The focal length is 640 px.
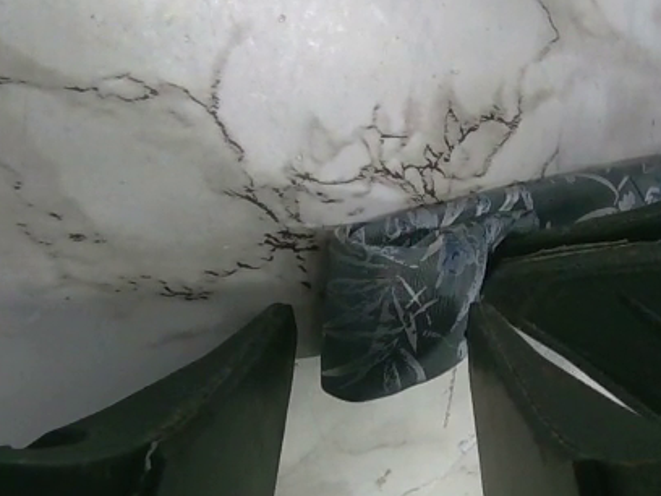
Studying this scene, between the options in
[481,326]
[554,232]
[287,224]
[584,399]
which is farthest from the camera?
[554,232]

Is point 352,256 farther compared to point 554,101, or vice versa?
point 554,101

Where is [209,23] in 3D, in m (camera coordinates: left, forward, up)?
(0.023, 0.127, 0.044)

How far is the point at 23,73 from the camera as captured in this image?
0.368 ft

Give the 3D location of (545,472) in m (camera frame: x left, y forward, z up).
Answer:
(-0.023, 0.065, -0.024)

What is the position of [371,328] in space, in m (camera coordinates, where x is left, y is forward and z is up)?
(-0.010, 0.155, -0.020)

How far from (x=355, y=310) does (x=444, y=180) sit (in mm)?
47

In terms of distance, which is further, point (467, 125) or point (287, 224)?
point (467, 125)

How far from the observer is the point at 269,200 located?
0.145 m

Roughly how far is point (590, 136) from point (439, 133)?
0.071 meters

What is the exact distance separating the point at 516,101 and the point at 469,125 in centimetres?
2.0

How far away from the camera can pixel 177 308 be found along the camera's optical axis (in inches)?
5.51

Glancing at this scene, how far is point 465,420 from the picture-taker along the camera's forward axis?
0.689ft

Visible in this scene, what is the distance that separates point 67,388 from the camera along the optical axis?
13.2cm

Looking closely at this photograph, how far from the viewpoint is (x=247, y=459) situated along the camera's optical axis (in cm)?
10.8

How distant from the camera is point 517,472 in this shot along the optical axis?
3.16 inches

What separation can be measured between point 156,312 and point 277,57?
2.33 inches

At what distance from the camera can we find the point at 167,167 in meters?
0.130

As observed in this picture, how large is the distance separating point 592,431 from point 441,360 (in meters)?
0.099

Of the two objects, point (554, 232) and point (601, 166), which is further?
point (601, 166)

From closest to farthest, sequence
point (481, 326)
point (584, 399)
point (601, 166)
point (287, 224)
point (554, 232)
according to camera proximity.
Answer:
point (584, 399)
point (481, 326)
point (287, 224)
point (554, 232)
point (601, 166)

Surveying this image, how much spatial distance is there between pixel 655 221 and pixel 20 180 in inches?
5.74

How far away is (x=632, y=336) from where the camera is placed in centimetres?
15.2
